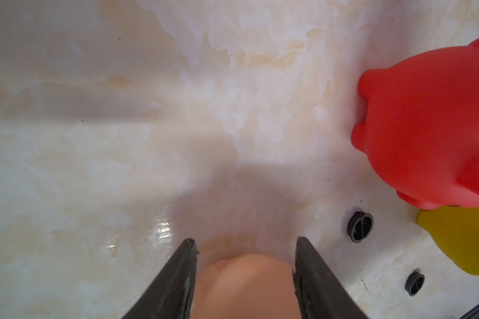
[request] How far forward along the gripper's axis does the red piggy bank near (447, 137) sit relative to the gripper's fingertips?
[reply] Around 5.6 centimetres to go.
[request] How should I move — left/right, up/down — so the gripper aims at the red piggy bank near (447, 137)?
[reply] Move 13.1 centimetres right and 2.5 centimetres up to align with the red piggy bank near (447, 137).
